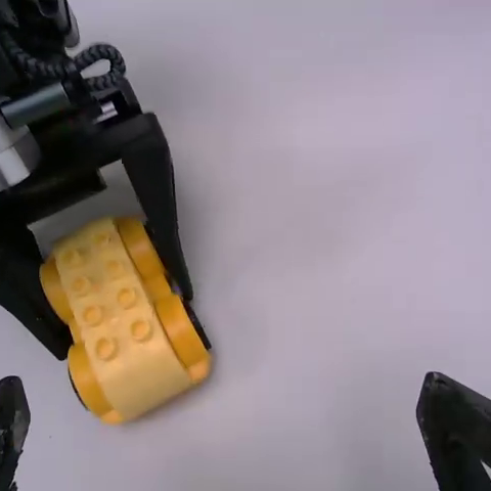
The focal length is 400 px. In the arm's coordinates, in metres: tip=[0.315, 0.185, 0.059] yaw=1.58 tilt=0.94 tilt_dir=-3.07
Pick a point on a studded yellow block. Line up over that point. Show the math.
Studded yellow block: pixel (136, 353)
Spot straight below the gripper: (247, 428)
Error right in the picture ≈ -0.042 m
Error up in the picture ≈ 0.026 m
Picture right, in the arm's axes = (cos(yaw), sin(yaw)) = (cos(1.58), sin(1.58)) = (-0.009, 1.000)
Picture up, in the arm's axes = (-sin(yaw), cos(yaw)) = (-1.000, -0.009)
Move = error right × picture right + error up × picture up = -0.042 × (-0.009, 1.000) + 0.026 × (-1.000, -0.009) = (-0.026, -0.042) m
New position = tip + move = (0.315, 0.185) + (-0.026, -0.042) = (0.289, 0.143) m
Length of the move = √((-0.026)² + (-0.042)²) = 0.049 m
Lined up before moving (within 0.02 m)? 0.049 ≥ 0.02, so no
